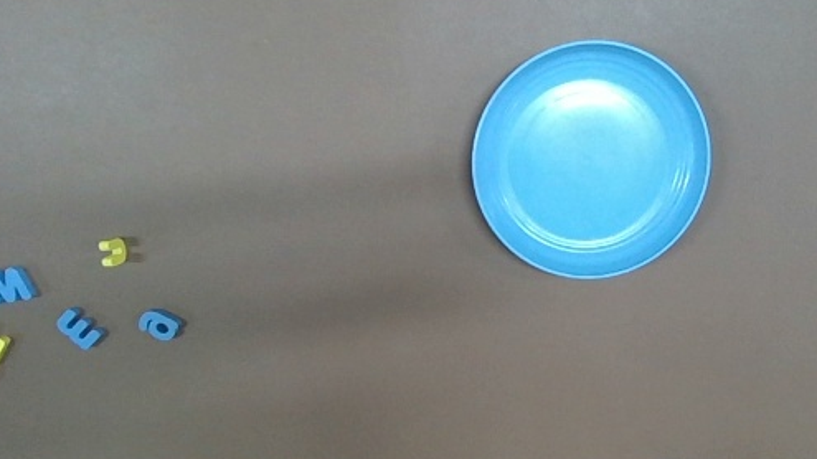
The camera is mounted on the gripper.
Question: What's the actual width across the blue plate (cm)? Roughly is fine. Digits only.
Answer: 20

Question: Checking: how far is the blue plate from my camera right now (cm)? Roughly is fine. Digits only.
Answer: 55

